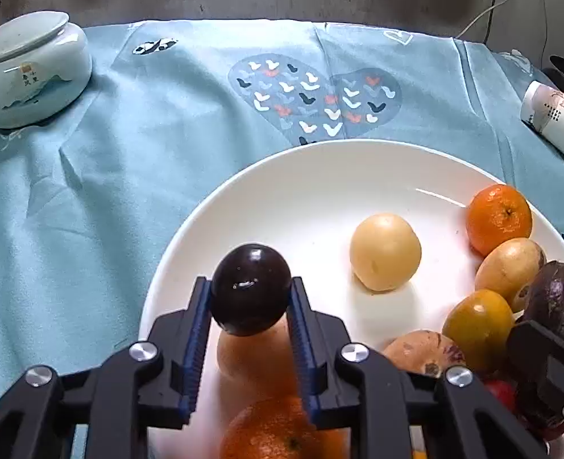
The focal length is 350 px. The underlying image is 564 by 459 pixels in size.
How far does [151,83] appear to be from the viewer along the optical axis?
0.975 feet

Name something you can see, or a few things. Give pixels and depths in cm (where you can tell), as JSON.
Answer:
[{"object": "white plate", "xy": [304, 176], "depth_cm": 20.9}, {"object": "paper cup", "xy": [556, 117]}, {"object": "small dark plum", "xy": [250, 298], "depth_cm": 10.4}, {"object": "pale yellow fruit", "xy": [385, 252], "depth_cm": 16.6}, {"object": "pale ceramic lidded jar", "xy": [28, 78], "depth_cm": 21.7}]

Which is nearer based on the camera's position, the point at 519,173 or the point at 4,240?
the point at 4,240

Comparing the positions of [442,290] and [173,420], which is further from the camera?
[442,290]

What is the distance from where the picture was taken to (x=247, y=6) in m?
0.783

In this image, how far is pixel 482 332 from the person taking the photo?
13.5cm

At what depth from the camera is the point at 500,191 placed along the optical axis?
0.186 m

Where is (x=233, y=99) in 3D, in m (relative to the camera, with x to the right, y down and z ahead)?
(-0.040, -0.108, 0.277)

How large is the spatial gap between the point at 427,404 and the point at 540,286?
0.083 m

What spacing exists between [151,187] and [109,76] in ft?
0.592

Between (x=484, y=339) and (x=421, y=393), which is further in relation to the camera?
(x=484, y=339)

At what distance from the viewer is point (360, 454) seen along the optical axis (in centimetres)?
5.6

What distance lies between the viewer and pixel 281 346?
129mm

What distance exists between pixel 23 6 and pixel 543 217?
119.7 cm

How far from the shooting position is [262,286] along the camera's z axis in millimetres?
105

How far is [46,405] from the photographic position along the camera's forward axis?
0.178 ft

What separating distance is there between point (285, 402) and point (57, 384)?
0.079 meters

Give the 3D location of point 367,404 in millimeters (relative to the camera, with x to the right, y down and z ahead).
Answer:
(19, 37, 67)
